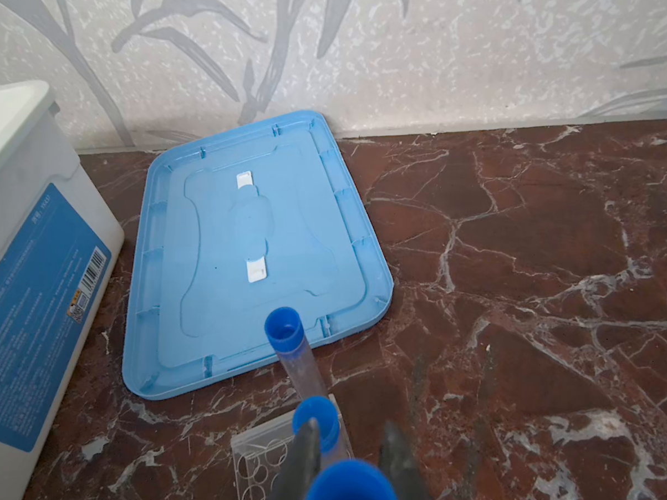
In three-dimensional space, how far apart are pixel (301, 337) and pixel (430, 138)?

37.9 cm.

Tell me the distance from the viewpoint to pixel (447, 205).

40.2 cm.

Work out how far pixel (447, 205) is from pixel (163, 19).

41.1 cm.

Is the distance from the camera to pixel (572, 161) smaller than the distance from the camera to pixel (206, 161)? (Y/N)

Y.

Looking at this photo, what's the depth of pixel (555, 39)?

41.9 cm.

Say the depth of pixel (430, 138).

47.3 cm.

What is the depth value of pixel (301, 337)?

16.4 cm.

